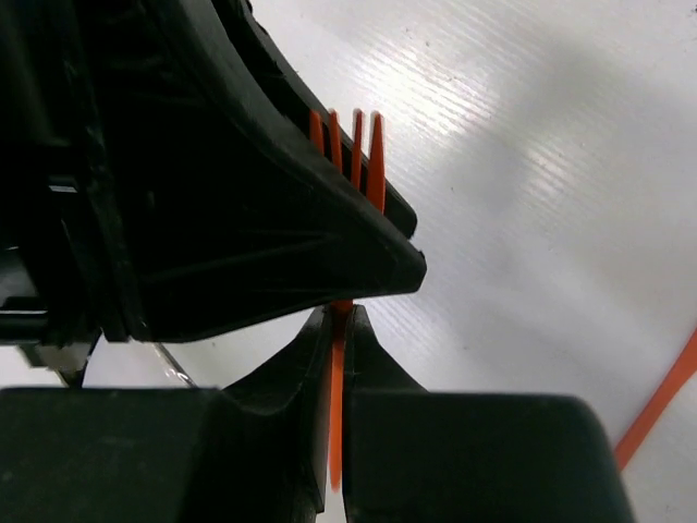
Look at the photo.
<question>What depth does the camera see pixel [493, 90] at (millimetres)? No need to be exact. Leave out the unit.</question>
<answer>231</answer>
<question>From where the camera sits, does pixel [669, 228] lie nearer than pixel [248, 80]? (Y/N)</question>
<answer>N.</answer>
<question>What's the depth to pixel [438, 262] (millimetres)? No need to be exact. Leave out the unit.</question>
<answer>254</answer>
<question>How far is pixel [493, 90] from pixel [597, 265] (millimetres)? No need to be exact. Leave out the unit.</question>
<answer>107</answer>
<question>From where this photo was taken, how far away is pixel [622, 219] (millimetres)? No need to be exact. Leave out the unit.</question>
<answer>208</answer>
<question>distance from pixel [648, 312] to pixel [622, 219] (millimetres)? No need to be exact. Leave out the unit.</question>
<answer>47</answer>
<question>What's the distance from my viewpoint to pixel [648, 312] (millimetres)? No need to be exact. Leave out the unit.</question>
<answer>207</answer>
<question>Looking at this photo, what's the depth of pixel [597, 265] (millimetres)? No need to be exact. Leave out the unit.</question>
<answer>215</answer>
